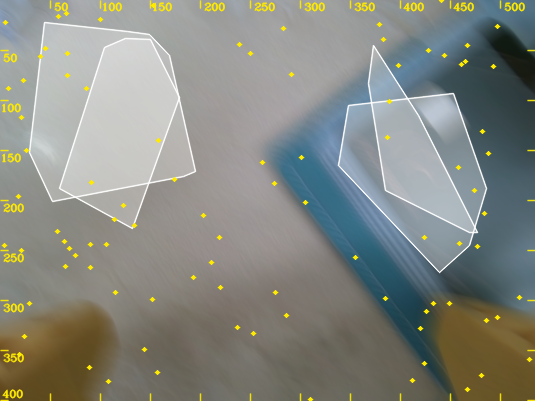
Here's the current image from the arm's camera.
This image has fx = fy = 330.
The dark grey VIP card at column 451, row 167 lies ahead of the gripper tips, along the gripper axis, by 1.9 centimetres.
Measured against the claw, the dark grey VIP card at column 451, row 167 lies right.
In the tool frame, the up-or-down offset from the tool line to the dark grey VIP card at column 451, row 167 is 3.9 centimetres up.
